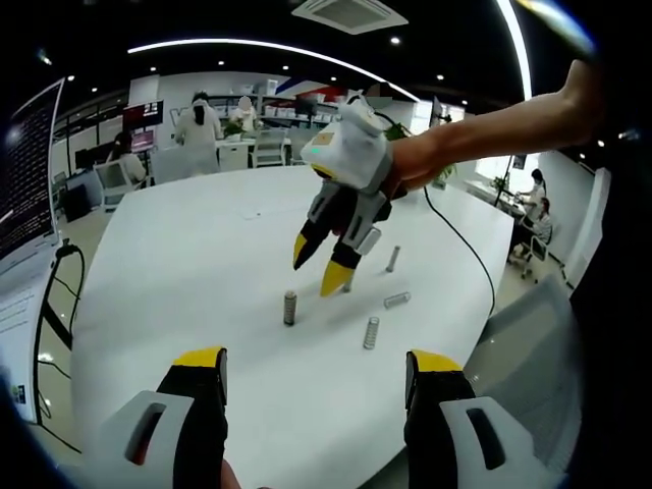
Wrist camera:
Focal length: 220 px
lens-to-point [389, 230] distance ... 0.590 m
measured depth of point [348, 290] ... 0.362 m
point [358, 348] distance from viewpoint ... 0.266 m
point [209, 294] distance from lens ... 0.310 m
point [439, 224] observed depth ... 0.708 m
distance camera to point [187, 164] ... 1.039 m
